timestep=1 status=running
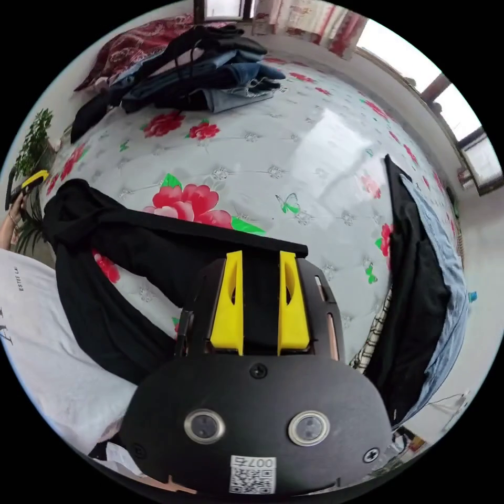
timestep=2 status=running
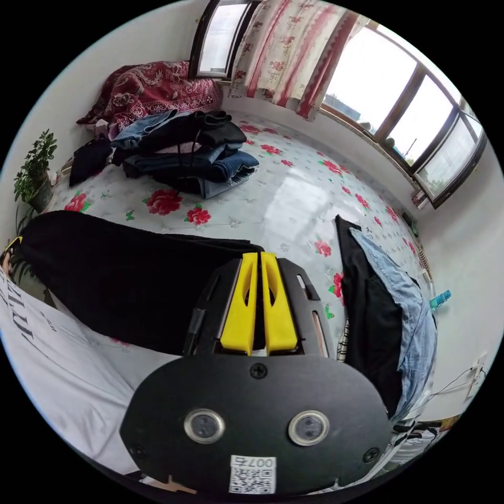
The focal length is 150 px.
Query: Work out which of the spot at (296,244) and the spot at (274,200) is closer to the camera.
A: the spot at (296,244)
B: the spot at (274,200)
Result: A: the spot at (296,244)
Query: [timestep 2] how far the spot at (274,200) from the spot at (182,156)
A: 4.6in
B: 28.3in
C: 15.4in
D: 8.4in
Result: C: 15.4in
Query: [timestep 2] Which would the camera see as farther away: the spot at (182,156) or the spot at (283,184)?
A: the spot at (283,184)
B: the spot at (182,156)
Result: A: the spot at (283,184)
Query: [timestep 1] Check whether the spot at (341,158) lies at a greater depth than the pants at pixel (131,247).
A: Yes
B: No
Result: A: Yes
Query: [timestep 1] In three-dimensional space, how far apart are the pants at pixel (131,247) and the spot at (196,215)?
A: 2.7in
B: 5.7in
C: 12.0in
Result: B: 5.7in
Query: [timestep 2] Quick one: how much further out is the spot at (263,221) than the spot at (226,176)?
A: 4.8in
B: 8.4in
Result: A: 4.8in
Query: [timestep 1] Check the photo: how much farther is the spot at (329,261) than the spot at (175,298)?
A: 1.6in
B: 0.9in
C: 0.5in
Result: A: 1.6in
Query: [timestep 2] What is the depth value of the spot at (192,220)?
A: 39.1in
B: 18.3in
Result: B: 18.3in
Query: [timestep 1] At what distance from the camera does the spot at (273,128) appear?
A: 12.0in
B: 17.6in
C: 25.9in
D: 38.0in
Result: A: 12.0in
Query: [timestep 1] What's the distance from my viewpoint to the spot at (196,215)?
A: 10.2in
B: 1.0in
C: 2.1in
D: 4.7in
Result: A: 10.2in
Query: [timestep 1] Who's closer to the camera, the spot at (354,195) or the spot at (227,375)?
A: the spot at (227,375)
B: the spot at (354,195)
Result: A: the spot at (227,375)
